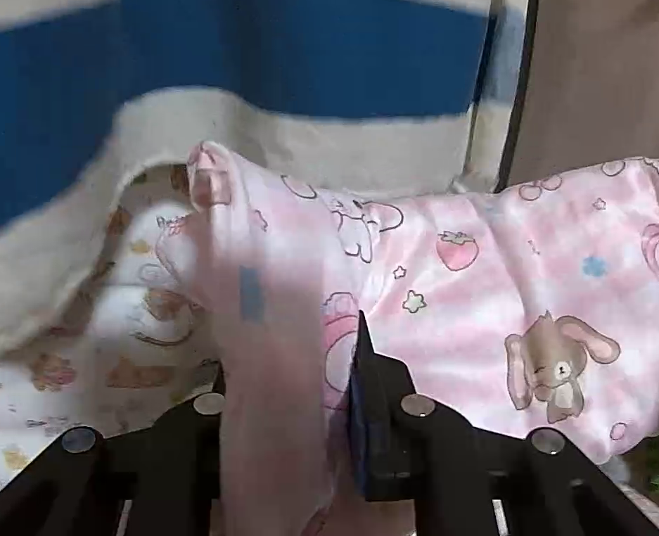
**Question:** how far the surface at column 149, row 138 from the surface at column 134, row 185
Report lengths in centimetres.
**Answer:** 9.8 cm

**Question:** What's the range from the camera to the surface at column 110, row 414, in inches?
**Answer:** 9.8 in

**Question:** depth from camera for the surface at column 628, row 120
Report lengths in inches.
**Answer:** 11.2 in

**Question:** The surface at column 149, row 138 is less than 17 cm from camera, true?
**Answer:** No

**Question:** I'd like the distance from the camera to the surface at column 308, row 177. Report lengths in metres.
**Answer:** 0.205 m

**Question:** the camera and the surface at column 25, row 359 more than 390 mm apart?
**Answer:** No

